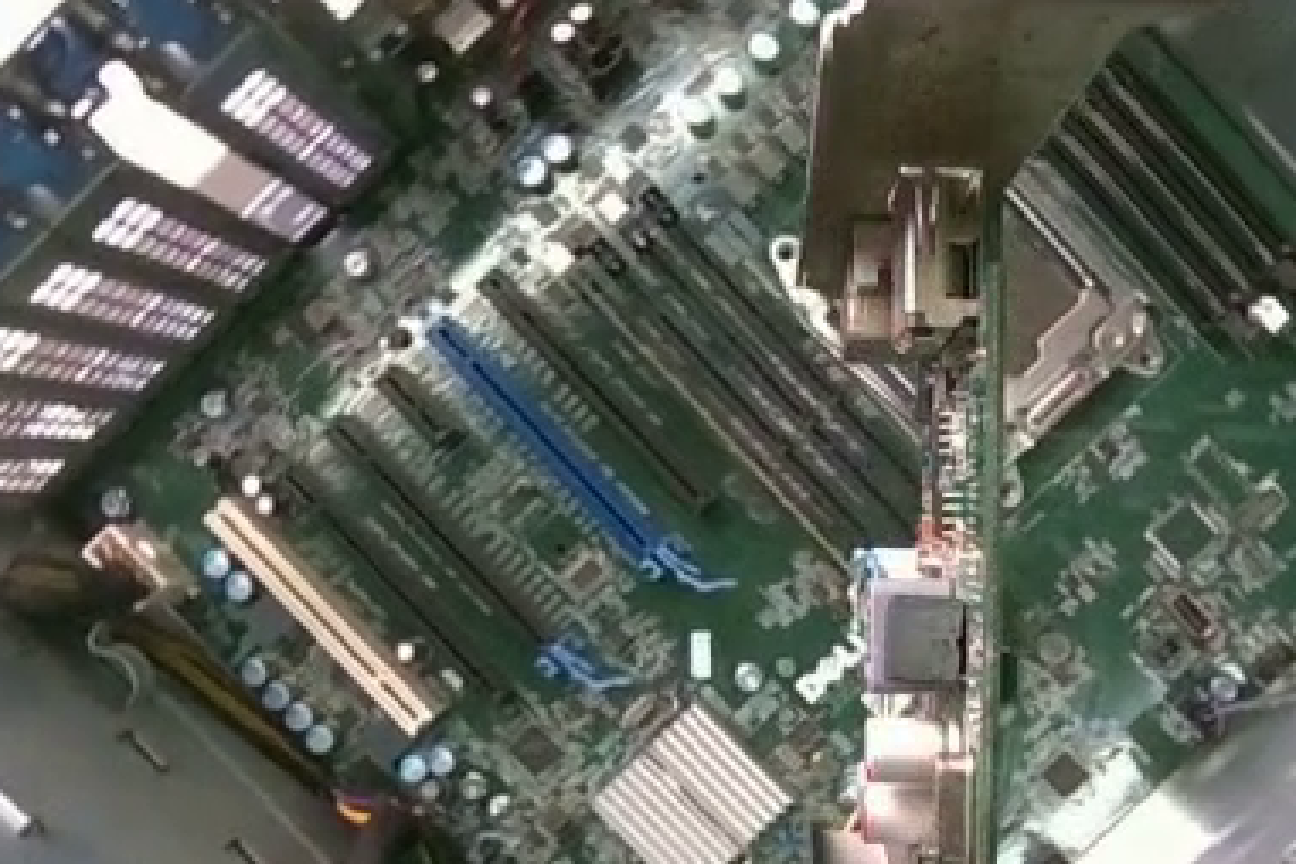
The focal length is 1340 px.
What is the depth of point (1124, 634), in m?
0.397
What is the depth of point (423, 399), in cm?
38.3
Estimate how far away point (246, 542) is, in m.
0.380
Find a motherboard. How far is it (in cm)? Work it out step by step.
Pixel: (528, 501)
Opposite edges: (425, 100), (1146, 794)
Size in the image = sqrt((1146 - 425)^2 + (794 - 100)^2) = 1001 px
True size: about 29.2 cm
Distance = focal length * true size / size in the image = 1340 * 29.2 / 1001 = 39.1 cm
